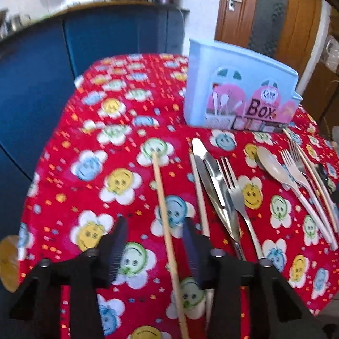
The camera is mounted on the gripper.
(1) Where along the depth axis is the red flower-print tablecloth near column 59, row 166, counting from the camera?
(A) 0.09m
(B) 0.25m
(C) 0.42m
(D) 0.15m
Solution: (D) 0.15m
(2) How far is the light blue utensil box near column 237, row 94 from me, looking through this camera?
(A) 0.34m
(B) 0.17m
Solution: (B) 0.17m
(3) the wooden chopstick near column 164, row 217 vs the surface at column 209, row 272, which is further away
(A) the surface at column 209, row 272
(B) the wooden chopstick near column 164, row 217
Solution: (B) the wooden chopstick near column 164, row 217
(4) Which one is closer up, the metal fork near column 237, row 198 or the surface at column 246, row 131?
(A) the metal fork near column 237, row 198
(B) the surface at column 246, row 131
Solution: (A) the metal fork near column 237, row 198
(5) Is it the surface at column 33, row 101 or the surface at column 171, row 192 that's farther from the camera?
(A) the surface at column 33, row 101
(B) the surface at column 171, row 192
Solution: (A) the surface at column 33, row 101
